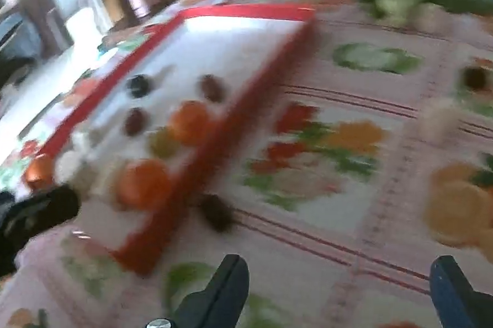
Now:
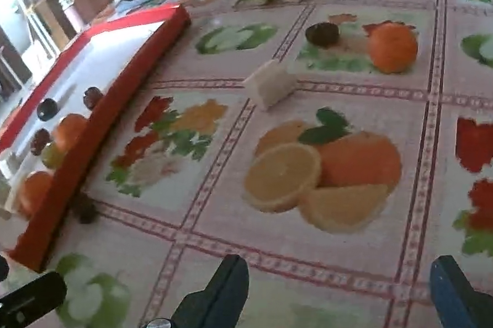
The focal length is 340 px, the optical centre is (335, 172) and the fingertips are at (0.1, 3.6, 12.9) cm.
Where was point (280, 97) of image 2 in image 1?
[446, 134]
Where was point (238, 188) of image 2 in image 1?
[414, 219]
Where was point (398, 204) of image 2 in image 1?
out of view
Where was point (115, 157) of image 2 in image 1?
[249, 160]
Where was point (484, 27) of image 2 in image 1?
out of view
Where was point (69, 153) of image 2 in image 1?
[197, 147]
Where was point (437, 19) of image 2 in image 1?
out of view
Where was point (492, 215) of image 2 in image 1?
out of view
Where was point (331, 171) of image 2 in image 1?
out of view
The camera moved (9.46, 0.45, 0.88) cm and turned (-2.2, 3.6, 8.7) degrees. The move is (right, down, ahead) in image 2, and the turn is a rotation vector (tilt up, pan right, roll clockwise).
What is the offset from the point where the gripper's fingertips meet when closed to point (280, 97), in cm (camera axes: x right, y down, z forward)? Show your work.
Same point in image 1: (446, 134)
Lens distortion: small
Without the rotation = (446, 134) rotated by (2.2, -3.6, -8.7) degrees = (416, 107)
Disparity in x = 416 - 280 = 136 px
Pixels from centre = 416 - 335 = 81 px
Depth = (focal length * move right - pixels from centre * move ahead) / disparity = (340 * 9.46 - 81 * 0.88) / 136 = (3216.4 - 71.28) / 136 = 3145.12 / 136 = 23.1 cm
Right of the camera: about -3.8 cm
Down from the camera: about -5.3 cm
From the fingertips = (right, down, depth) - fingertips = (-3.8, -5.3, 23.1) - (0.1, 3.6, 12.9) = (-3.9, -8.9, 10.2) cm
Between the fingers? no
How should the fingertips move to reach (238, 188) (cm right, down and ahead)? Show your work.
Same point in image 1: (414, 219)
Lens distortion: small
Without the rotation = (414, 219) rotated by (2.2, -3.6, -8.7) degrees = (397, 195)
Disparity in x = 397 - 238 = 159 px
Pixels from centre = 397 - 335 = 62 px
Depth = (focal length * move right - pixels from centre * move ahead) / disparity = (340 * 9.46 - 62 * 0.88) / 159 = (3216.4 - 54.56) / 159 = 3161.84 / 159 = 19.9 cm
Right of the camera = (x - centre x) * depth / focal length = (238 - 335) * 19.9 / 340 = -5.7 cm
Down from the camera = (y - centre y) * depth / focal length = (188 - 172) * 19.9 / 340 = 0.9 cm
From the fingertips = (right, down, depth) - fingertips = (-5.7, 0.9, 19.9) - (0.1, 3.6, 12.9) = (-5.8, -2.7, 7.0) cm
Between the fingers? no
